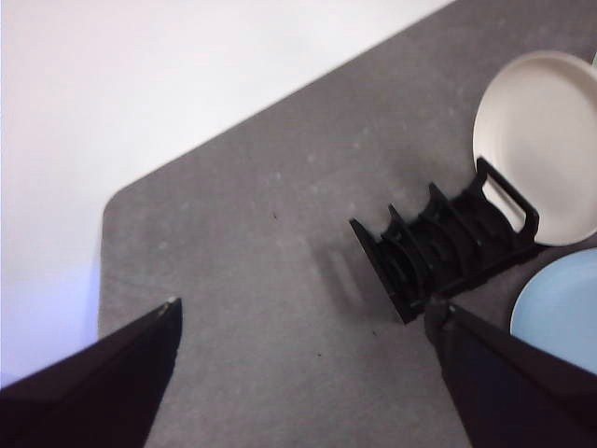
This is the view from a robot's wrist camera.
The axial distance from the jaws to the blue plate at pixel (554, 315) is 27cm.
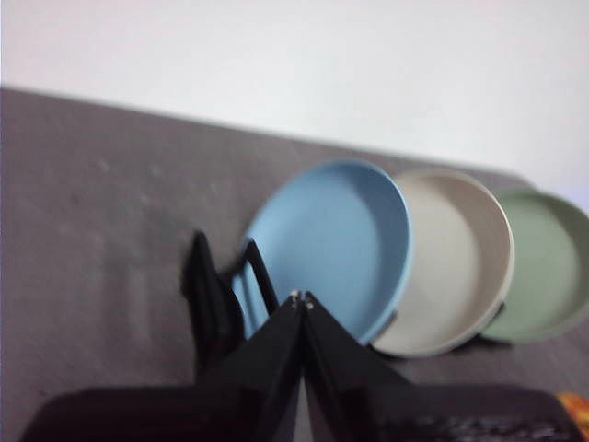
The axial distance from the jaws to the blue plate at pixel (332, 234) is 26cm.
